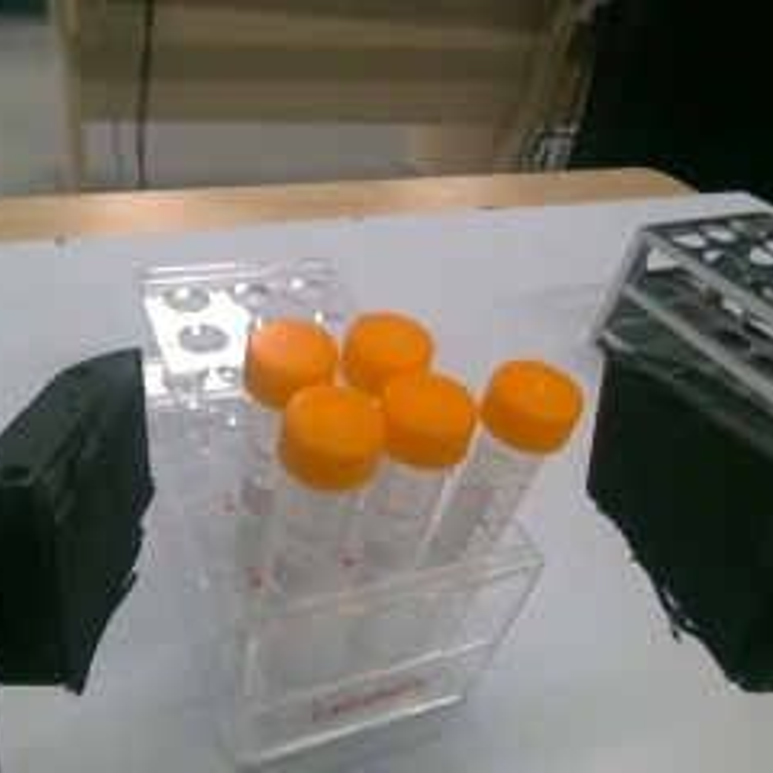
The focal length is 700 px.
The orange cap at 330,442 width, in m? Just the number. 0.020
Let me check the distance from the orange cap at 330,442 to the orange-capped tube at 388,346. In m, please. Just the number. 0.036
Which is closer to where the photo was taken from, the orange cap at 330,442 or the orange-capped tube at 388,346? orange cap
